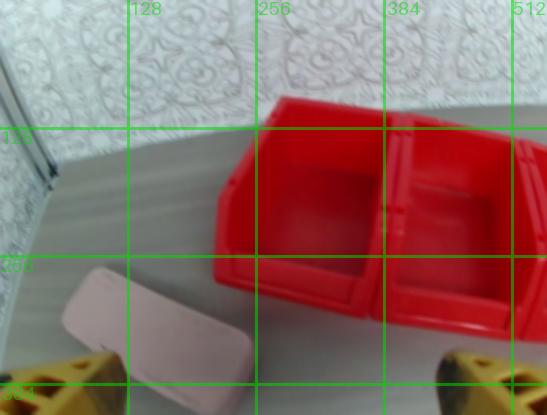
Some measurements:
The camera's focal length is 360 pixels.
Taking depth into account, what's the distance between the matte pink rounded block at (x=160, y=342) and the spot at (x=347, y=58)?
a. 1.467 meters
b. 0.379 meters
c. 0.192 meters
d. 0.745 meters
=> b
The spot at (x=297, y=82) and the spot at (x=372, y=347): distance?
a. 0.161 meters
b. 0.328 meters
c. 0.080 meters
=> b
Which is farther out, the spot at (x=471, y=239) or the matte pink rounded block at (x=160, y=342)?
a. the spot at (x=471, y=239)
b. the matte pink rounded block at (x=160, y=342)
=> a
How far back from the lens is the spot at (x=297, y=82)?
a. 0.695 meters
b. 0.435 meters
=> b
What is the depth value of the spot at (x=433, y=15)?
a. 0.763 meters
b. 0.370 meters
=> b
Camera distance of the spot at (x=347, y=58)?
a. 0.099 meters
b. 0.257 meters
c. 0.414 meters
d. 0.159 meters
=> c
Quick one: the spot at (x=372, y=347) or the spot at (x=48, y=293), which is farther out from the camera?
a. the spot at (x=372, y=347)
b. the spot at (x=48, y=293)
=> b
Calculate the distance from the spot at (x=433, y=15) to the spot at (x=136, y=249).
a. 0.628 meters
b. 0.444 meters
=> b
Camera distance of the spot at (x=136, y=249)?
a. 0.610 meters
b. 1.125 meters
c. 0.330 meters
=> c
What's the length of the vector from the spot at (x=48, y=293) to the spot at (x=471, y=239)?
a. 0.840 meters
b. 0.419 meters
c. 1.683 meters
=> b
